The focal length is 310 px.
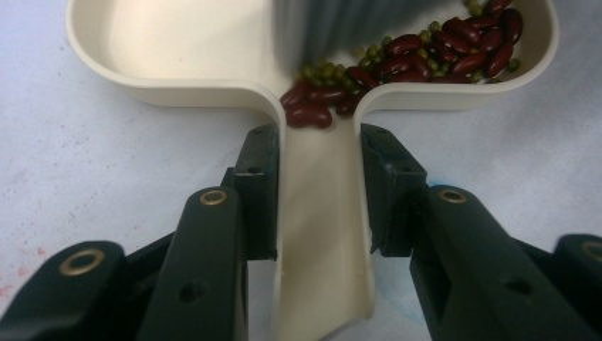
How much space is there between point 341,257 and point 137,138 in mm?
87

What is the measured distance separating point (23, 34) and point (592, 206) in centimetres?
23.4

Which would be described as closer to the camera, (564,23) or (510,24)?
(510,24)

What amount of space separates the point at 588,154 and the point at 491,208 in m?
0.045

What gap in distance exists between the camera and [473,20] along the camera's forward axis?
4.45 inches

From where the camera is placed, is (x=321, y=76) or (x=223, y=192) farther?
(x=321, y=76)

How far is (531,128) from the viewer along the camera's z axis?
11.9 cm

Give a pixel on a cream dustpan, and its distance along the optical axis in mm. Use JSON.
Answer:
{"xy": [176, 43], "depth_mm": 117}

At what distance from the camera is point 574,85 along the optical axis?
0.405 ft

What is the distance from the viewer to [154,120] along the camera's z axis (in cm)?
11.9

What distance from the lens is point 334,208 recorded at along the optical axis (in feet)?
0.323

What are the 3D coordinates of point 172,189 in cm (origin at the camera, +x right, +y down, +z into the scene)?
(-4.6, 0.7, 11.2)

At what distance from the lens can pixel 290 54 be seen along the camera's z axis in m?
0.114

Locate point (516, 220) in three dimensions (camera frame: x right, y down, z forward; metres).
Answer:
(0.078, 0.018, 0.109)

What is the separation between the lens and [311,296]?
9.0cm

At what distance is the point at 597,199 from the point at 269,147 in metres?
0.122

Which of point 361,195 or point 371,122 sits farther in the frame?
point 371,122

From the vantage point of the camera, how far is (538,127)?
11.9 cm
